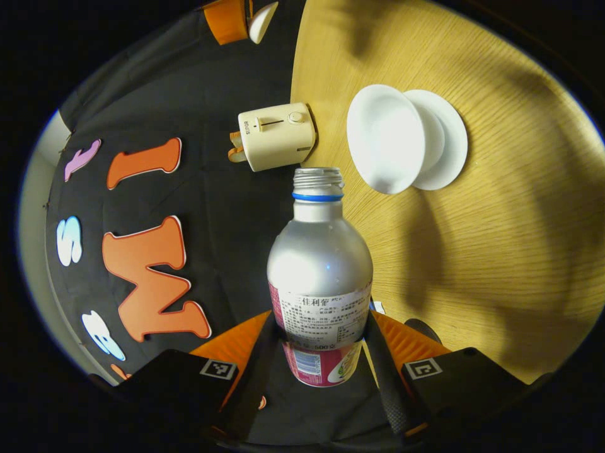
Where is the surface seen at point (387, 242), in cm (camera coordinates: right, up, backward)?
(10.1, -2.2, -22.2)

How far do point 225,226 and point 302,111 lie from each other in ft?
1.063

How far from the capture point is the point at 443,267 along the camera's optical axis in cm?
13.2

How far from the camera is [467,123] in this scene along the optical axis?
0.077 m

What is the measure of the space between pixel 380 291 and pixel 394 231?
0.117m

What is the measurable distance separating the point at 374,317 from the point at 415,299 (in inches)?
3.82

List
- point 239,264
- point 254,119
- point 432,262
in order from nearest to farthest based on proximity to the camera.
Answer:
1. point 432,262
2. point 254,119
3. point 239,264

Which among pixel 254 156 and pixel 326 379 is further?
pixel 254 156

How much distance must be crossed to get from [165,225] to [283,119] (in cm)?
37.1

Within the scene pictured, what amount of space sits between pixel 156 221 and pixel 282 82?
0.602 meters

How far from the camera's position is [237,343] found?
8.9 cm

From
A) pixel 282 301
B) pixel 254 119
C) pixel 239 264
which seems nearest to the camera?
pixel 282 301

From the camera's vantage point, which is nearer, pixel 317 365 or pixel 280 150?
pixel 317 365

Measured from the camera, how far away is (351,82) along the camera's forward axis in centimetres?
19.9

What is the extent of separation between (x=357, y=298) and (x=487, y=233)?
0.094 metres

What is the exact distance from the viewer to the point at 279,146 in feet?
1.230

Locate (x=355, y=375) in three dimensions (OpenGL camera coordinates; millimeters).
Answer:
(141, -491, -413)

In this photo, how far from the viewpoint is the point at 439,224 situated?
5.23 inches

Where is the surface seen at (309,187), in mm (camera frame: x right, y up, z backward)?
(3, 21, -92)

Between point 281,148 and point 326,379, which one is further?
point 281,148

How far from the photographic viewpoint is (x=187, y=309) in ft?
1.239

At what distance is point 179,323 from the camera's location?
36.5 cm

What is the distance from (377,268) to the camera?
0.262 m
